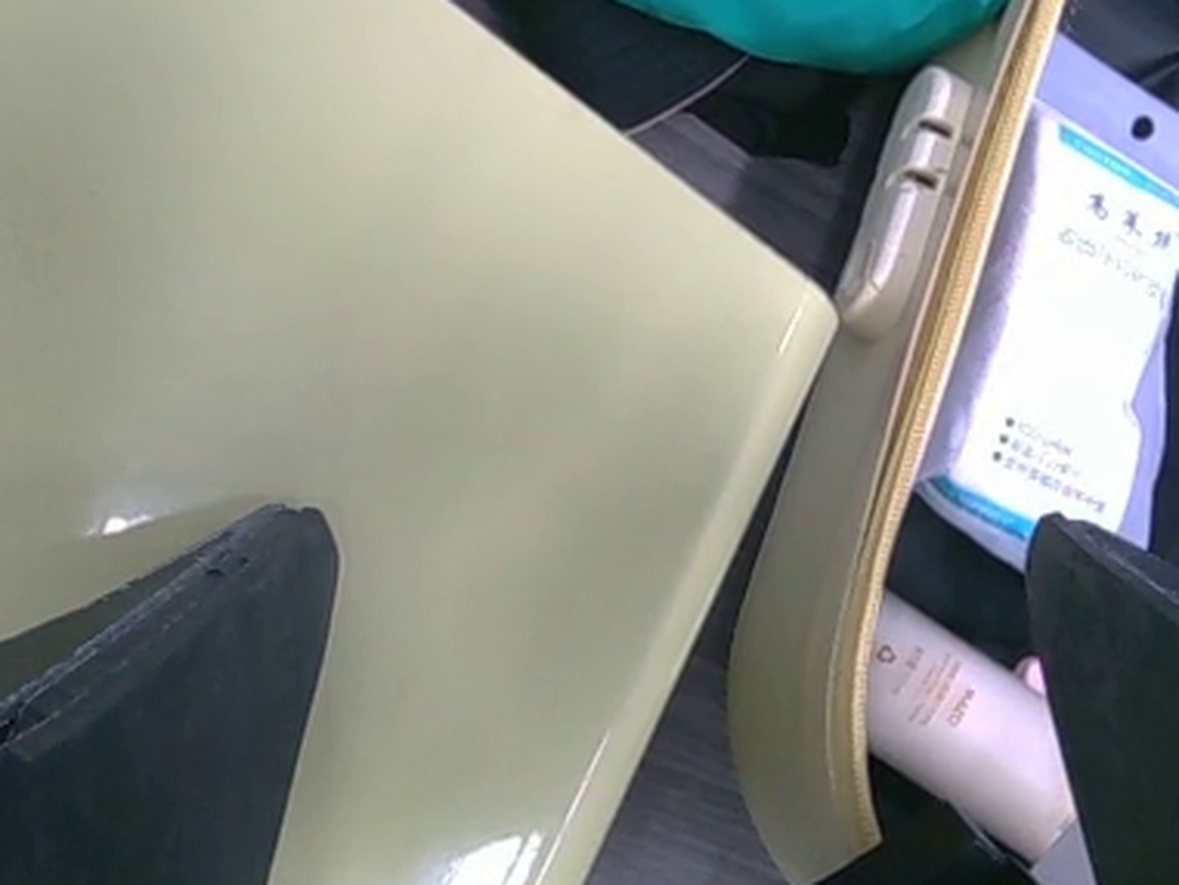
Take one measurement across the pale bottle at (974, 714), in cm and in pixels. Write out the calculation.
Physical size: about 4.0 cm
Edges: (926, 787), (1005, 669)
Apparent size = sqrt((1005 - 926)^2 + (787 - 669)^2) = 142 px
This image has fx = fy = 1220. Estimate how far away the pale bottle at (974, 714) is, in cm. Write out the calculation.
Distance = focal length * physical size / apparent size = 1220 * 4.0 / 142 = 34.4 cm
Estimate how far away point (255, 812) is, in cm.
12.3
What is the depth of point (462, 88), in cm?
17.1
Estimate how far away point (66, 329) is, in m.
0.146
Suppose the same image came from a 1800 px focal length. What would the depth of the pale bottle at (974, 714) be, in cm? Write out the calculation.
Distance = focal length * physical size / apparent size = 1800 * 4.0 / 142 = 50.7 cm
